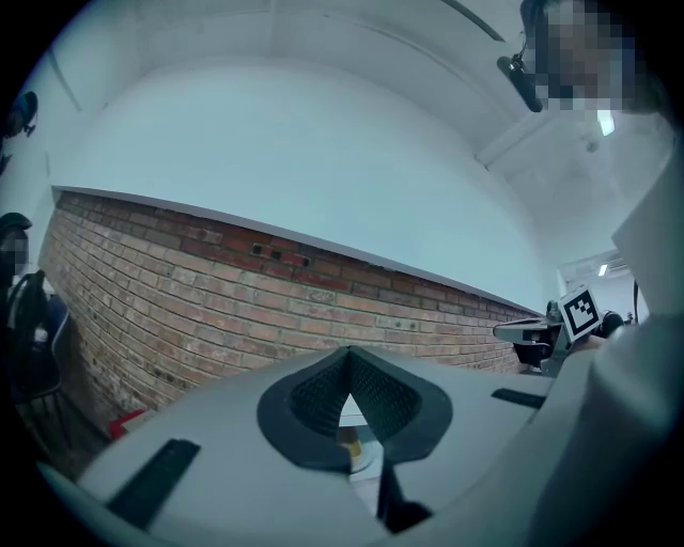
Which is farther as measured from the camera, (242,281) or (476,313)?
(476,313)

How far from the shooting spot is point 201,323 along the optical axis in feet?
1.52

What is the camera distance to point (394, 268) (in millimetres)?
663

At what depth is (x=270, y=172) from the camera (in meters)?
0.51

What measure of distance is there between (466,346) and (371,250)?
887 mm

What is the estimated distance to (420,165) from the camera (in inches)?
30.67

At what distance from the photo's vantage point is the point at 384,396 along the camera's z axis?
0.07m

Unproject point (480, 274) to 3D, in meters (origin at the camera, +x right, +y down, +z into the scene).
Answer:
(0.769, 0.019, 0.756)

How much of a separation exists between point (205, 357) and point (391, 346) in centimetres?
74.9

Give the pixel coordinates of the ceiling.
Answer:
[358, 41]

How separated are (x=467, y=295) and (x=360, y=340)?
770 millimetres

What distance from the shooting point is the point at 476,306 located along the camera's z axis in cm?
89.1

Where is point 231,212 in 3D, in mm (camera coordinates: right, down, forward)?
(-362, -189, 440)

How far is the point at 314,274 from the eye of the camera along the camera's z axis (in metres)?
0.63

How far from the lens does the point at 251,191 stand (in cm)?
47.2

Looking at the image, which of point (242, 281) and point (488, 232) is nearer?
point (242, 281)

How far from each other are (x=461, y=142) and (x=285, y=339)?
2153 mm
